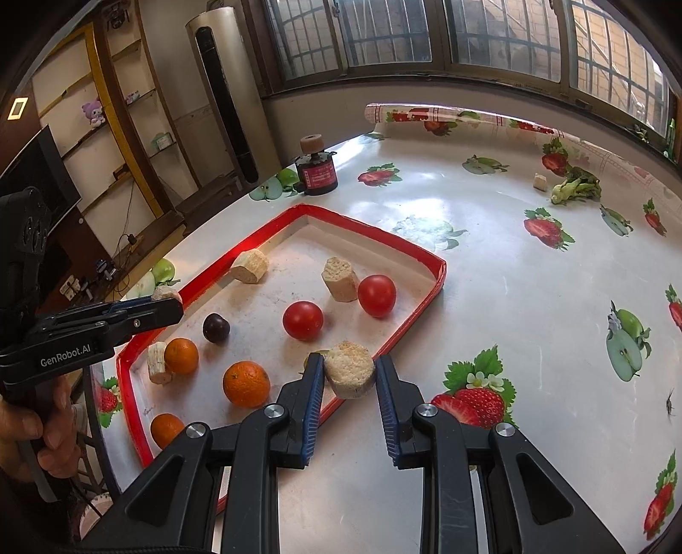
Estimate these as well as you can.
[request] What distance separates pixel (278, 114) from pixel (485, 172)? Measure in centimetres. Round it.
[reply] 189 cm
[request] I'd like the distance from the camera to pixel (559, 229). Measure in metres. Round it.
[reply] 0.25 m
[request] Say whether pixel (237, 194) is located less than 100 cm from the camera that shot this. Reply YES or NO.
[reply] NO
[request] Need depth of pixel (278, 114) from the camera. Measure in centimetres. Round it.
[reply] 163 cm
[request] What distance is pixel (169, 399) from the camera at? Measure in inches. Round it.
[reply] 8 in
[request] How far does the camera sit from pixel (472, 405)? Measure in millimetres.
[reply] 158 mm
